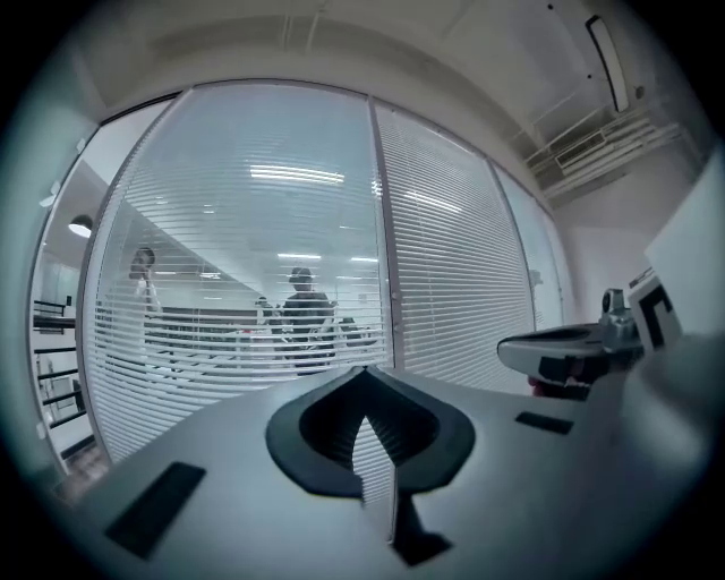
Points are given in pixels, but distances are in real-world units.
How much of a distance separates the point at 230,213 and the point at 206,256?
135 millimetres

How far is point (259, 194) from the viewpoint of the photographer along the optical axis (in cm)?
41.6

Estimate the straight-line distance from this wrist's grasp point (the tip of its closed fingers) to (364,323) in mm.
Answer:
365

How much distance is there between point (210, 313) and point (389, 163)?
31.45 inches

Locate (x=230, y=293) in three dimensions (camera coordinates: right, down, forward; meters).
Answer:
(-0.329, 0.015, 0.358)

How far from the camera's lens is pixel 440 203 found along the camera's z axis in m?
0.68

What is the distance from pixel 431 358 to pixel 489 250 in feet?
2.12

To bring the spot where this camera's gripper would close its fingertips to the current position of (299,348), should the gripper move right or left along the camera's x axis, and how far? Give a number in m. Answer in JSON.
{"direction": "left", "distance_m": 0.169}

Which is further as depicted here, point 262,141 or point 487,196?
point 487,196

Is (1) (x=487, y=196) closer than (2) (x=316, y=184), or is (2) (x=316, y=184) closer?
(2) (x=316, y=184)

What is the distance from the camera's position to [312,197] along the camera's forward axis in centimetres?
47.5

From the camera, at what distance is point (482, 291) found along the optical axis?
681mm

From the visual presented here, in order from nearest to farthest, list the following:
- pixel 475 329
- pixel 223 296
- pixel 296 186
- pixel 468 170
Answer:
pixel 223 296 → pixel 296 186 → pixel 475 329 → pixel 468 170

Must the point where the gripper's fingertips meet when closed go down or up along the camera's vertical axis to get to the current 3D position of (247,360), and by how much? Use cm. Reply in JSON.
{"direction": "down", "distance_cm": 12.2}

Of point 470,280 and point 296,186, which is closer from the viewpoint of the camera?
point 296,186

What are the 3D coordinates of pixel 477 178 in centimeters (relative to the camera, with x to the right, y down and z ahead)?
(74.2, -72.0, 88.5)

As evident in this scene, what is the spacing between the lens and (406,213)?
23.29 inches

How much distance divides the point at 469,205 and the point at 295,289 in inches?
36.49

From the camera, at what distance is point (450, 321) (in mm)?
590

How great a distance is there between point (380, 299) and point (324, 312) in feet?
0.54

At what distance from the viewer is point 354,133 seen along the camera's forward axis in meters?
0.58

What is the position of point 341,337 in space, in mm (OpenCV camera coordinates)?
(-60, 131, 444)

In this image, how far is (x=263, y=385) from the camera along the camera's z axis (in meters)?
0.34

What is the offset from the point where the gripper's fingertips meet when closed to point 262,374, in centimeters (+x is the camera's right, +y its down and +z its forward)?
(-25.4, 15.6, 24.2)

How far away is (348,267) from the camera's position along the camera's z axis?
0.48m

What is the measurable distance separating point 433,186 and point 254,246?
0.76 m

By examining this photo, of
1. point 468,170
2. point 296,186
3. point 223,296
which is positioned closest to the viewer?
point 223,296
